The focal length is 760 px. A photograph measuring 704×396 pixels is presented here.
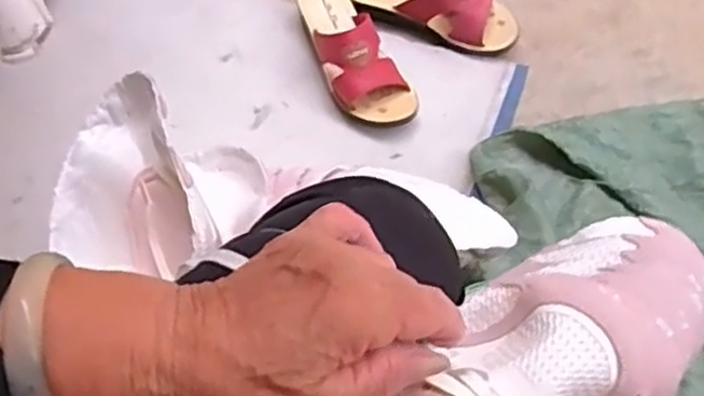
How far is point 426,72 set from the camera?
0.948m

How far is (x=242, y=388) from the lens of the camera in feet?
0.894

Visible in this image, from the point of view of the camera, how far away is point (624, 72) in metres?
0.967

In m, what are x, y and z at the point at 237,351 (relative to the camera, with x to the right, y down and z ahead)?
(-0.041, 0.055, 0.271)

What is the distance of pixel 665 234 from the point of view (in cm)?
46.9

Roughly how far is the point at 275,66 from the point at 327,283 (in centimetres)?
70.3

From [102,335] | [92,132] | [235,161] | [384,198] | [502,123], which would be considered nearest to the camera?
[102,335]

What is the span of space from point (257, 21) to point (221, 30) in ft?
0.156

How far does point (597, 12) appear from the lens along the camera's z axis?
102.1 cm

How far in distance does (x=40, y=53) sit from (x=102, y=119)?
18.65 inches

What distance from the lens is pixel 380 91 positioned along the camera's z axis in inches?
35.55

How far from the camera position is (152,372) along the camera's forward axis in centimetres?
27.0

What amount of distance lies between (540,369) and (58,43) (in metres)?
0.847

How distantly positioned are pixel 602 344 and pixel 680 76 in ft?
2.365

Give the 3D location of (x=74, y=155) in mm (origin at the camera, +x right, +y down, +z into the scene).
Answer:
(-207, -31, 563)

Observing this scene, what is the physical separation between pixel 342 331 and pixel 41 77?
81.5 centimetres

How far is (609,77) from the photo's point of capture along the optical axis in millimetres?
966

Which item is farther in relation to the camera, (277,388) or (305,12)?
(305,12)

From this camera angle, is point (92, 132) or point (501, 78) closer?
point (92, 132)

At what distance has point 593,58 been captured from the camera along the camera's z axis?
38.66 inches

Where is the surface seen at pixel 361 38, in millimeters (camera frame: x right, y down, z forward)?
(11, -185, 882)

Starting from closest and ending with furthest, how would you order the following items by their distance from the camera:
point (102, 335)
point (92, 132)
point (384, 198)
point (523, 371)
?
point (102, 335)
point (523, 371)
point (384, 198)
point (92, 132)

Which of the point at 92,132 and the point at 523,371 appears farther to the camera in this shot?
the point at 92,132
